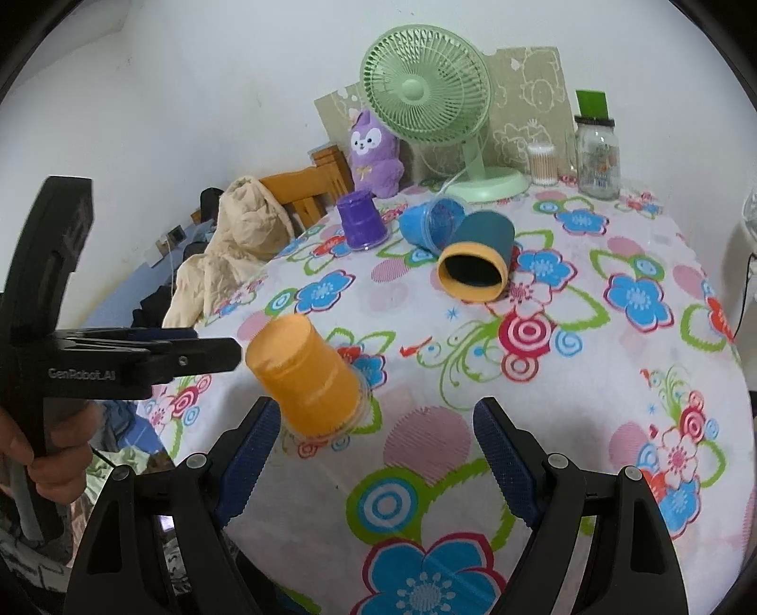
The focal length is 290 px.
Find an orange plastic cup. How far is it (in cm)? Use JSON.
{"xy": [316, 389], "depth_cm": 18.4}
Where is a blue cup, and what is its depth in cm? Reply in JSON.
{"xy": [429, 225], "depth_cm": 31.1}
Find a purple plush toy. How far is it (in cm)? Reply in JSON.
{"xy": [374, 159], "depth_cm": 55.7}
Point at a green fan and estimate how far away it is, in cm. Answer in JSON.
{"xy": [424, 80], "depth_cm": 29.8}
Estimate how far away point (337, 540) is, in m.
0.15
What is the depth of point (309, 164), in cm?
74.7
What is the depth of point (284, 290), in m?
0.42
